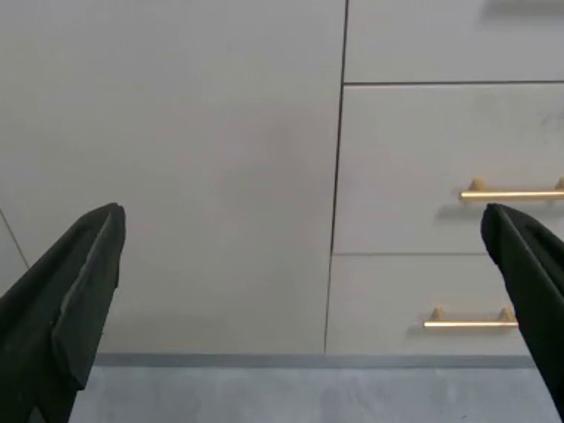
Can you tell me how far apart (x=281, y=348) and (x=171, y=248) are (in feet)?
0.744

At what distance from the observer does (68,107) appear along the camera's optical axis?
1.490ft

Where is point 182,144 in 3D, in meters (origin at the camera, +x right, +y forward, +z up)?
(-0.098, 0.475, 0.066)

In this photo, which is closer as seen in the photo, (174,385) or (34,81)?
(34,81)

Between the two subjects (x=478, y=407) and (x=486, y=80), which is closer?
(x=486, y=80)

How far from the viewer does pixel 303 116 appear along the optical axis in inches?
17.90

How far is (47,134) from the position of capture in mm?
474

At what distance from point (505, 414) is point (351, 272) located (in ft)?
1.217

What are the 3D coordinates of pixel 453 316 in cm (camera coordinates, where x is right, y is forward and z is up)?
(22.5, 63.3, -13.9)

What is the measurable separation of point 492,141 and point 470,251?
0.146 metres

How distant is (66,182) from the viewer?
512 mm

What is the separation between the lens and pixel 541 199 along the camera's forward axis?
493mm

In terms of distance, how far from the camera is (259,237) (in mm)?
548

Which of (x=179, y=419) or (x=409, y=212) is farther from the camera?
(x=179, y=419)

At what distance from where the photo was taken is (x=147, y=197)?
0.517m

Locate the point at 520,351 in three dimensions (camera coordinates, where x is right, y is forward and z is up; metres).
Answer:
(0.342, 0.686, -0.201)

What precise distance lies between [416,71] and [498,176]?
0.500 ft

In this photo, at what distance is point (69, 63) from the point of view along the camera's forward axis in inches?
16.82

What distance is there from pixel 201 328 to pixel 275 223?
0.215 meters

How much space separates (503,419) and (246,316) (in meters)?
0.423

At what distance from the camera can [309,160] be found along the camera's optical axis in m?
0.484
